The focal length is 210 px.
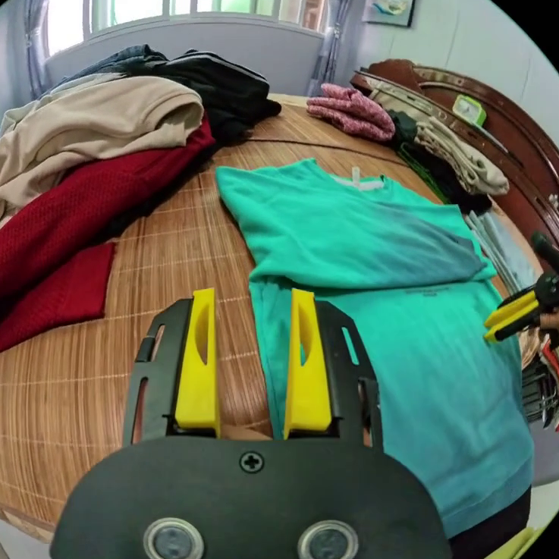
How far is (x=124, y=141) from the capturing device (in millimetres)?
262

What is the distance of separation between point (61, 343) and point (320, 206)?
42.8 centimetres

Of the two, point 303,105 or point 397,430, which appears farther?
point 303,105

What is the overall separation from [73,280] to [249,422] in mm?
277

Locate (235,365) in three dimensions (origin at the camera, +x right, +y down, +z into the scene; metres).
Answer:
(-0.043, 0.085, 0.199)

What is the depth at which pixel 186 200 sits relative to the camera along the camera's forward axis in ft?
1.092

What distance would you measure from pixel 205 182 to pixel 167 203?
0.092m

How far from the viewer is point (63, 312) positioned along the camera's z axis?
0.544 ft

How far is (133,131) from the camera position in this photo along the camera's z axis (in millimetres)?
258

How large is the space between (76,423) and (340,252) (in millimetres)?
376

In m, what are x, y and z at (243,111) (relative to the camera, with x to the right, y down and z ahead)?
(-0.088, -0.489, 0.506)

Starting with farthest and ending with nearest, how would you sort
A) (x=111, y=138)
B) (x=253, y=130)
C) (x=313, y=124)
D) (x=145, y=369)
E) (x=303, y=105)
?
(x=303, y=105)
(x=313, y=124)
(x=253, y=130)
(x=111, y=138)
(x=145, y=369)

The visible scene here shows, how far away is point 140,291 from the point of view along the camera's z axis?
0.220m

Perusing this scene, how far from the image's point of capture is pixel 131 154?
26.8 cm

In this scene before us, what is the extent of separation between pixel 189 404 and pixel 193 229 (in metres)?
0.281

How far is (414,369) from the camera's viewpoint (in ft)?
0.746

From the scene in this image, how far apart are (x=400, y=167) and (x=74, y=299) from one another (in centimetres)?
97.0

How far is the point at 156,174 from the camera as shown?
281mm

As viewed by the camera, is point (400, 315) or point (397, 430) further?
point (400, 315)

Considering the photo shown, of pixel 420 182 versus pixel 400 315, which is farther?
pixel 420 182

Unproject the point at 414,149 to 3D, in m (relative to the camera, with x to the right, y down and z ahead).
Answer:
(0.551, -0.516, 0.682)

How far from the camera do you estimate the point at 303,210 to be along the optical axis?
0.352 m

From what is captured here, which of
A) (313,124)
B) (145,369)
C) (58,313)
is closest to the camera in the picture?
(145,369)
